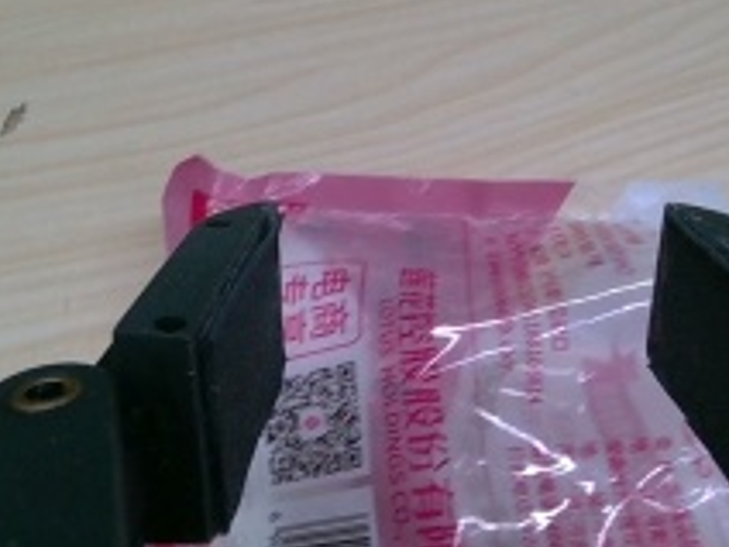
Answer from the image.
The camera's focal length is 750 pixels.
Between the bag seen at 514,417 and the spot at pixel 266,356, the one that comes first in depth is the spot at pixel 266,356.
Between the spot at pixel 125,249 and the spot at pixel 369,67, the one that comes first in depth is the spot at pixel 125,249.
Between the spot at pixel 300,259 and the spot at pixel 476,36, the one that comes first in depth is the spot at pixel 300,259.
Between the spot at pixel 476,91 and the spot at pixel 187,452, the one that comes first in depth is the spot at pixel 187,452.
